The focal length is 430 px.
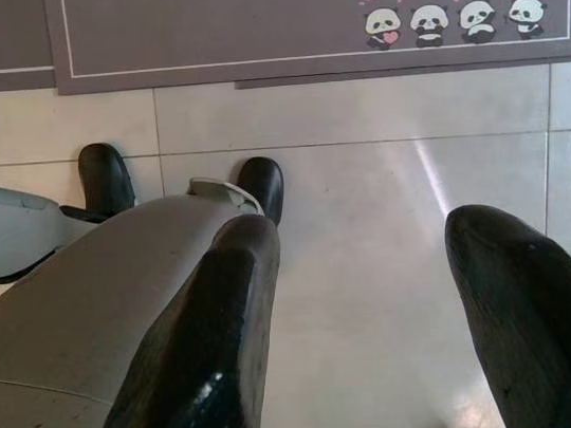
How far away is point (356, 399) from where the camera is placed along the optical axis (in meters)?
0.682

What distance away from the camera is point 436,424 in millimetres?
684

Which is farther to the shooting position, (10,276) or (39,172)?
(39,172)

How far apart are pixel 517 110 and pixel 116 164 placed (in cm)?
56.7

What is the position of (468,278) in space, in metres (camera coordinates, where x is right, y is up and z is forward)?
(0.038, -0.013, 0.088)

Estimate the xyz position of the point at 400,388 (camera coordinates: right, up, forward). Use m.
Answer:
(0.179, -0.271, 0.673)

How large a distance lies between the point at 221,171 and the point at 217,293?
22.33 inches

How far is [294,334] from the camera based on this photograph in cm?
66.3

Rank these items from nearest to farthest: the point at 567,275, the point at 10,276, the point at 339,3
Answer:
the point at 567,275
the point at 10,276
the point at 339,3

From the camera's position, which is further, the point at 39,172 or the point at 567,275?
the point at 39,172

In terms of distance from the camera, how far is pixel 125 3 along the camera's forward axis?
57.1 cm

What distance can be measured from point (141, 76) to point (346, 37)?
29.0cm

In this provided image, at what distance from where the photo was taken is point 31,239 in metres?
0.370

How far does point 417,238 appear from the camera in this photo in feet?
2.050

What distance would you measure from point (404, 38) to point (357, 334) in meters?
0.434

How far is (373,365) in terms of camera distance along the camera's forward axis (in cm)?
66.9

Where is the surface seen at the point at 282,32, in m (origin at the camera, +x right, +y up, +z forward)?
(-0.004, 0.246, 0.569)

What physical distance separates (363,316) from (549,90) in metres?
0.417

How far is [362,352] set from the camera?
666 mm

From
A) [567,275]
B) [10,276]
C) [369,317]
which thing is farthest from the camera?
[369,317]

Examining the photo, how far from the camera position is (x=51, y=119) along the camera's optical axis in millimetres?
613

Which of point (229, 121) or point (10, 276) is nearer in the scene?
point (10, 276)
